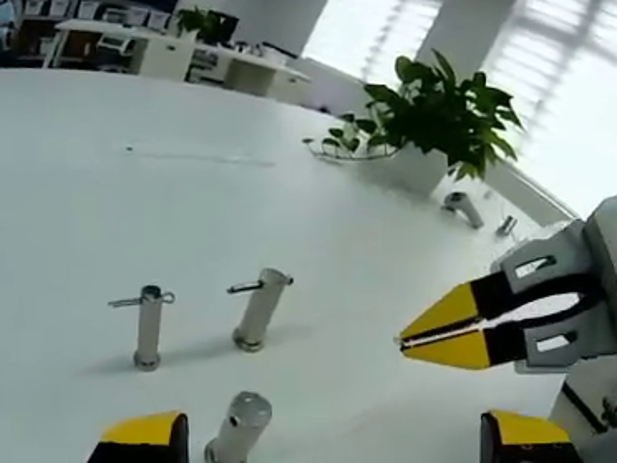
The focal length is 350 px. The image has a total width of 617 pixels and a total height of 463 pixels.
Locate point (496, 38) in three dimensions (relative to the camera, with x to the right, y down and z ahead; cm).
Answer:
(141.1, -153.2, 213.8)

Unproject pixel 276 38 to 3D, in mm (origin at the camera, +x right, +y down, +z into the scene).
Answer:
(-488, -2760, 4480)

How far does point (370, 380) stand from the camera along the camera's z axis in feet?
0.887

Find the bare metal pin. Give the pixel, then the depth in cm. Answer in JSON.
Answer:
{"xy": [238, 432], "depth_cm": 14.1}

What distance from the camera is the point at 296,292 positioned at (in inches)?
13.20

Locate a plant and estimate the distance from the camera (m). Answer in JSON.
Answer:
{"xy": [438, 118], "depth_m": 0.755}

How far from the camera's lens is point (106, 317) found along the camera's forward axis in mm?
220

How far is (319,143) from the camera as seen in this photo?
89.2cm

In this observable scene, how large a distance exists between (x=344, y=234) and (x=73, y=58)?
4929 mm

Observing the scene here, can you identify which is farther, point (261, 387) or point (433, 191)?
point (433, 191)

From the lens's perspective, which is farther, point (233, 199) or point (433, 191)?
point (433, 191)

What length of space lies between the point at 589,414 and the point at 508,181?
1726mm

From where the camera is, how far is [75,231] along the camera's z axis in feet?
0.911

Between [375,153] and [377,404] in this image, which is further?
[375,153]

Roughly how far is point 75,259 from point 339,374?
0.796ft

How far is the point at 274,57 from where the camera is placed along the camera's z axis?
3.549 metres

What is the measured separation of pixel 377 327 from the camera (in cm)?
33.6

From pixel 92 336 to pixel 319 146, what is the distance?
743 mm

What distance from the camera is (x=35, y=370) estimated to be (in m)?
0.158
